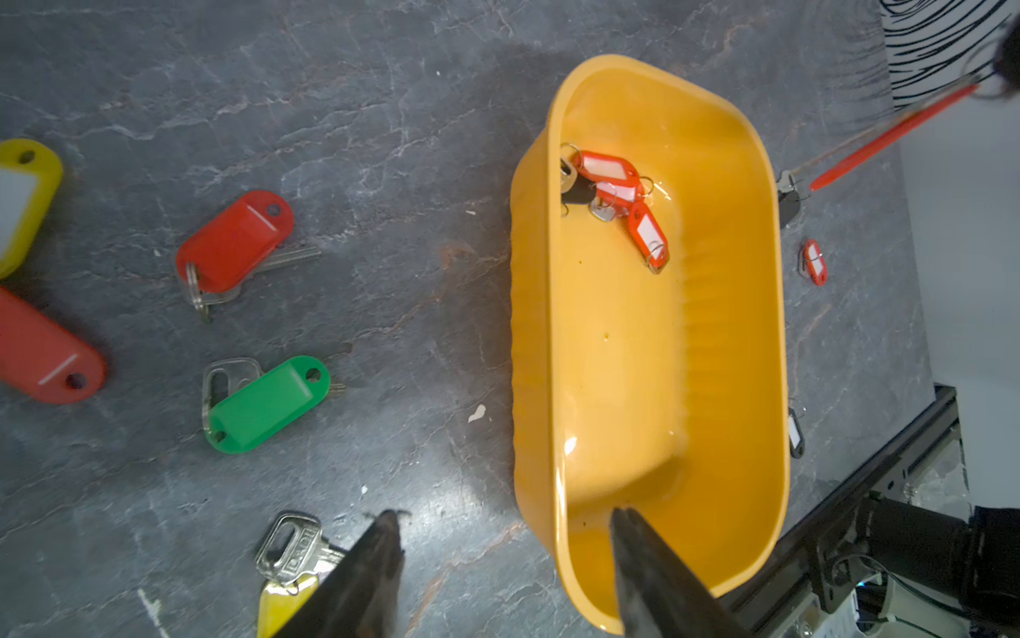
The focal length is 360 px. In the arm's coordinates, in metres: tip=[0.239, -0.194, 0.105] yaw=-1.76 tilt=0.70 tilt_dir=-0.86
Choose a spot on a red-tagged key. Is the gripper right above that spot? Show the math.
Red-tagged key: at (224, 251)
Going straight down, the gripper lands at: (418, 438)
Offset right in the image ≈ -0.081 m
Offset up in the image ≈ 0.082 m
Image right, in the arm's axes = (cos(yaw), sin(yaw)) = (cos(-1.76), sin(-1.76)) = (-0.188, -0.982)
Image up, in the arm's axes = (-sin(yaw), cos(yaw)) = (0.982, -0.188)
Move = offset right * image right + offset up * image up = -0.081 * (-0.188, -0.982) + 0.082 * (0.982, -0.188) = (0.096, 0.064) m
Target = tip + move = (0.239, -0.194) + (0.096, 0.064) = (0.335, -0.130) m
Distance to move = sqrt(0.096^2 + 0.064^2) = 0.115 m
Lined up (within 0.02 m)? 0.115 >= 0.02, so no
